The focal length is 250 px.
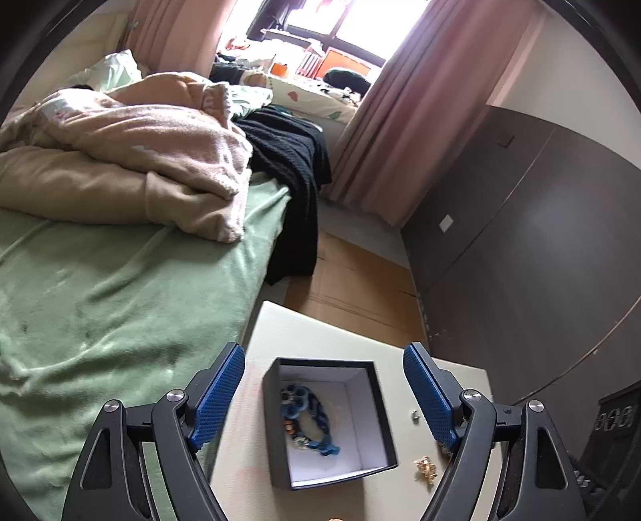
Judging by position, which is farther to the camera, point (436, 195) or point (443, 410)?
point (436, 195)

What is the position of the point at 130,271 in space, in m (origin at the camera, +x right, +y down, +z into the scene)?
(-0.229, -0.009, 0.230)

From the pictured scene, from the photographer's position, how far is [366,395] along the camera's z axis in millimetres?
228

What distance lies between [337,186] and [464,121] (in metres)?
0.919

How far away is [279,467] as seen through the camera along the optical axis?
15.0 cm

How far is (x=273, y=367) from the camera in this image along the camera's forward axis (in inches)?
7.95

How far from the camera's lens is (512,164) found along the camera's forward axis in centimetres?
79.2

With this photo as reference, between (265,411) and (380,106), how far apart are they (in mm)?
1428

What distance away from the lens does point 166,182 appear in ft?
0.881

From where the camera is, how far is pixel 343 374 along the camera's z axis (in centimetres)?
24.6

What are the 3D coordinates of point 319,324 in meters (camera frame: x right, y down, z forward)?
(-0.004, 0.059, 0.316)

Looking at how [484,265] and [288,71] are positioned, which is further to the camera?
[288,71]

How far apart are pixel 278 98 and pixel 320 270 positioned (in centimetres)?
108.8

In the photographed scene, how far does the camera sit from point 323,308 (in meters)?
0.942

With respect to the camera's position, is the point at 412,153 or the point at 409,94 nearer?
the point at 409,94

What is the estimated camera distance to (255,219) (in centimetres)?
41.3

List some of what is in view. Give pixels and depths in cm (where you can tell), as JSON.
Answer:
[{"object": "green bed", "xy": [100, 301]}, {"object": "dark cabinet", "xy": [541, 241]}, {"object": "ring", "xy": [416, 417]}, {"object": "blue braided bracelet", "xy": [309, 417]}, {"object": "white table", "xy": [281, 333], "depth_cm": 28.2}]

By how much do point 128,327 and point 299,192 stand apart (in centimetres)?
50.1
